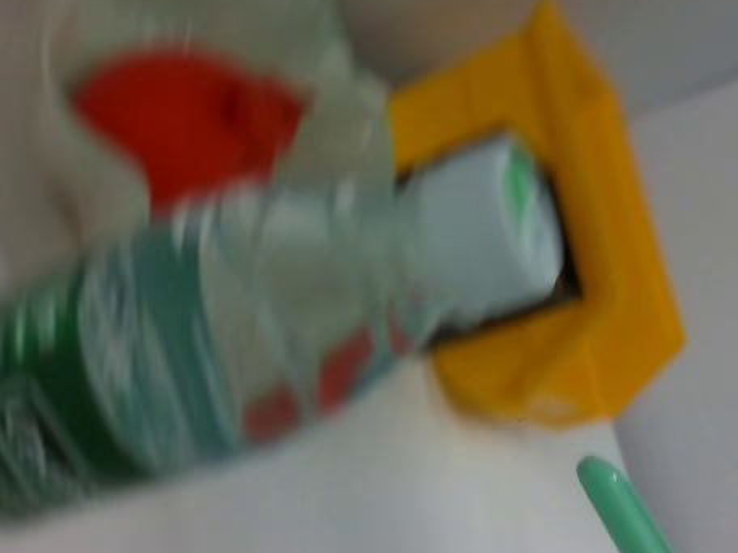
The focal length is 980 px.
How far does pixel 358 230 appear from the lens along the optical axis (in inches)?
7.70

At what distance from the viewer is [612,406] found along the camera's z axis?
2.080 ft

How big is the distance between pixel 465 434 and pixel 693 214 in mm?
396

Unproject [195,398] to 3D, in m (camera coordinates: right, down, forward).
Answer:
(-0.035, 0.025, 0.200)

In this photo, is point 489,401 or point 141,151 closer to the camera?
point 141,151

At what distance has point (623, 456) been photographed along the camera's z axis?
2.973 feet

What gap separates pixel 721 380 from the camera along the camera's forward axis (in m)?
0.868

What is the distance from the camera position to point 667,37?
29.65 inches

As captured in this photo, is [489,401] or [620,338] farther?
[620,338]

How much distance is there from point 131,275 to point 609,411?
48.2 cm

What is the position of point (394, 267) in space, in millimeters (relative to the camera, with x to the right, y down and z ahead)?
(5, -2, 194)

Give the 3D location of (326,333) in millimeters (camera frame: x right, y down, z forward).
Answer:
(-9, 12, 197)

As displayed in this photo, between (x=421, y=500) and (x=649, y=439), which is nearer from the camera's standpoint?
(x=421, y=500)

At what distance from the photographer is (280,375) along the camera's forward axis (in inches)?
7.87

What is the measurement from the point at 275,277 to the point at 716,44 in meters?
0.681

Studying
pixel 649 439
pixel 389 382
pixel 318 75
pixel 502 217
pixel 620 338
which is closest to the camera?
pixel 502 217

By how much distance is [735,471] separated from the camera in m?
0.864

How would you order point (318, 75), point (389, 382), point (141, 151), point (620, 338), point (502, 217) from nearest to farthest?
point (502, 217)
point (141, 151)
point (318, 75)
point (389, 382)
point (620, 338)

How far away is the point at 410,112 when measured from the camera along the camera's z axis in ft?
1.983

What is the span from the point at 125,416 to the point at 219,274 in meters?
0.037

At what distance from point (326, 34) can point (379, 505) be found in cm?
22.4

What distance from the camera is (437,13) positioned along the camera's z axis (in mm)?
643

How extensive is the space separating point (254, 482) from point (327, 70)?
193 millimetres
